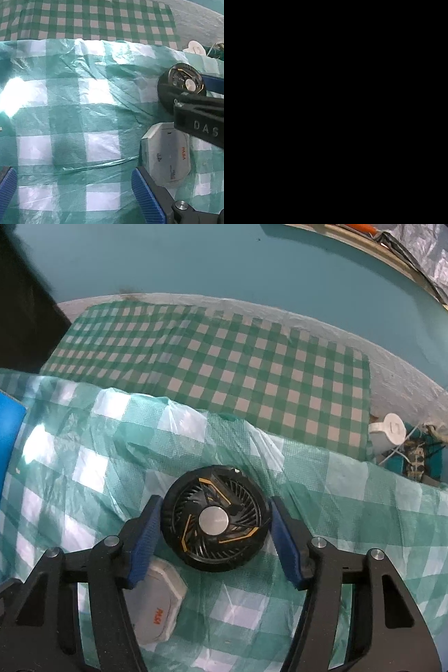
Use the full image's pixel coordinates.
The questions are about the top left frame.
The depth gap between point (x=22, y=200) and the farther point (x=164, y=22) is 51 cm.
Relative to the camera, point (x=170, y=59) sits at a depth of 22 cm.
Point (x=2, y=185) lies at roughly 8 cm from the camera.
Point (x=210, y=185) lies at roughly 20 cm from the camera.
Along the camera's viewing axis, point (x=212, y=187) is 20 cm out.
Seen from the camera, point (x=40, y=83) lies at a depth of 18 cm.
